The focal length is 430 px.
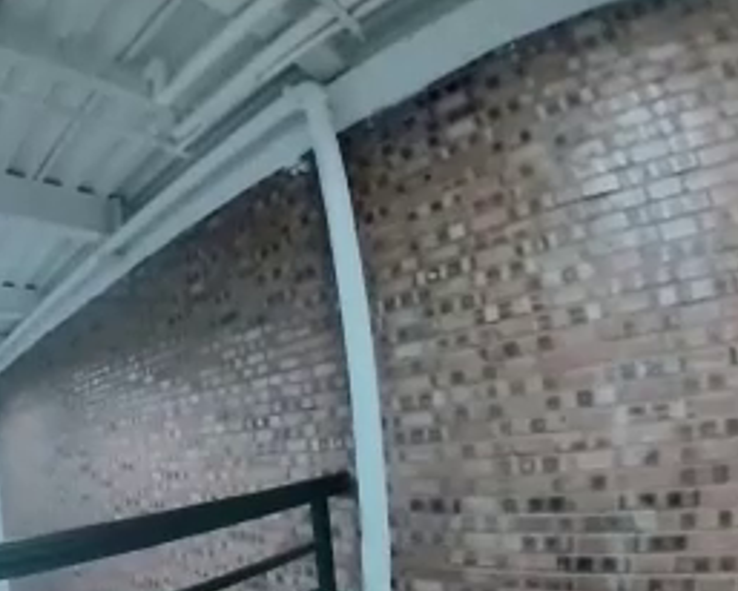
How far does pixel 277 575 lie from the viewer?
1.668m

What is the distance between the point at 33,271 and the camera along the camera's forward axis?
10.978 feet

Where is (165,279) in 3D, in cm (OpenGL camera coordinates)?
(-116.9, 13.5, -241.1)

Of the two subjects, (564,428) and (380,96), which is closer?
(564,428)

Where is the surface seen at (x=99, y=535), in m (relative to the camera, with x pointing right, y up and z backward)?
(-0.554, -0.503, -0.705)

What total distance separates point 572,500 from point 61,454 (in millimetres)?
3661

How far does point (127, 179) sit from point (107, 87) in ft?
3.452

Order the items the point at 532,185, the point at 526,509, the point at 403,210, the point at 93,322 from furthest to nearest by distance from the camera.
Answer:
the point at 93,322
the point at 403,210
the point at 532,185
the point at 526,509

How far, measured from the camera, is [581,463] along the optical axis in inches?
50.14

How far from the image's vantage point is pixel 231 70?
6.575ft

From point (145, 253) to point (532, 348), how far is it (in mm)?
2239

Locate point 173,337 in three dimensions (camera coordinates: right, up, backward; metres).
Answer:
(-1.078, -0.204, -2.290)

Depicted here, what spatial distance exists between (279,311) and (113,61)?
56.60 inches

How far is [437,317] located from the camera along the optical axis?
158.8 cm

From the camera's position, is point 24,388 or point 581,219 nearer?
point 581,219

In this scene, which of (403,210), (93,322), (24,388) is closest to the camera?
(403,210)

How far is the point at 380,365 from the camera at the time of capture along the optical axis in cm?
165.5

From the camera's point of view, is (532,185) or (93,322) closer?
(532,185)

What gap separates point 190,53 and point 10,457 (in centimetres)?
474.0

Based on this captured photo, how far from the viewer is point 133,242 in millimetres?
2605

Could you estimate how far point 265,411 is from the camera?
6.158ft

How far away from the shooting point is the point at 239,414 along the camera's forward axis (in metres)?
1.948

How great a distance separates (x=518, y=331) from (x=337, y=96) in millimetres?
1246
